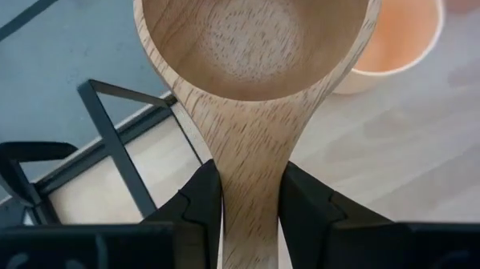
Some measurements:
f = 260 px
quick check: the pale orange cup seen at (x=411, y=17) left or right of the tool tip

right

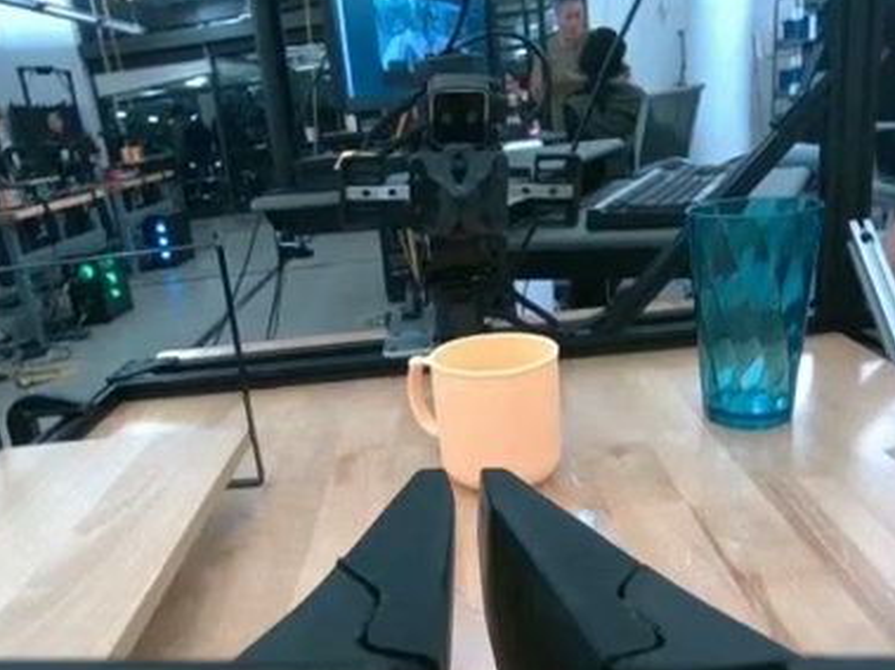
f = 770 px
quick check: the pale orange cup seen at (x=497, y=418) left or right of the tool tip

right

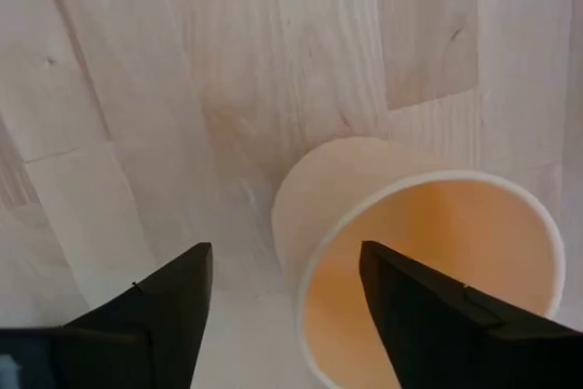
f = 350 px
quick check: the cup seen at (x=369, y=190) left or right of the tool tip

right

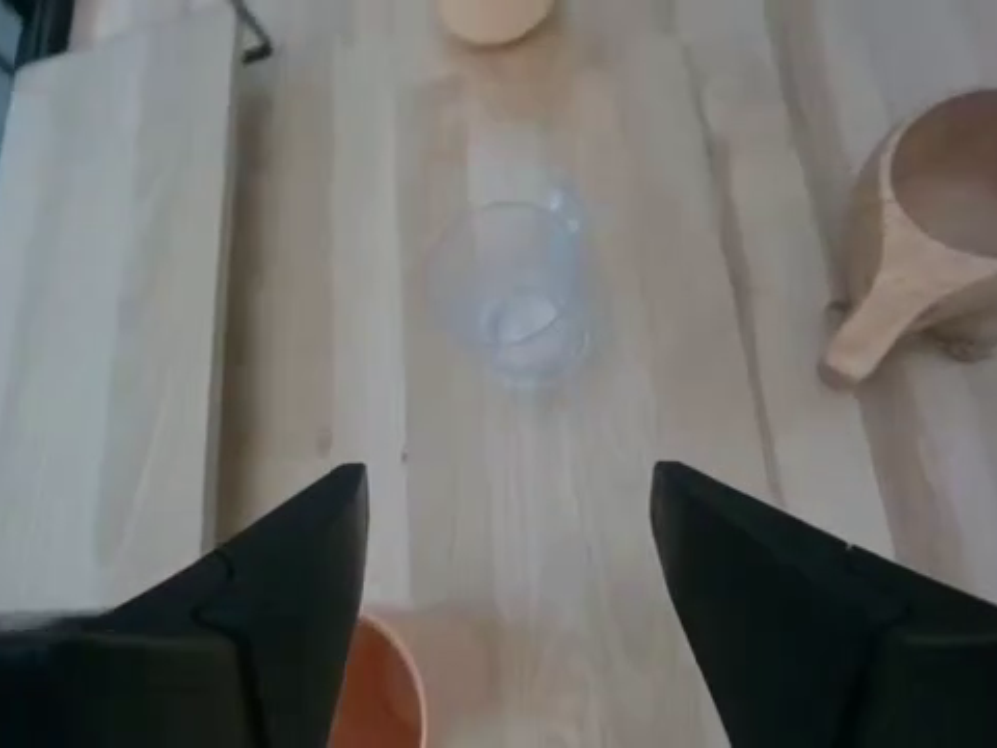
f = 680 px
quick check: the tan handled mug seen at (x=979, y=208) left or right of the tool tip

right

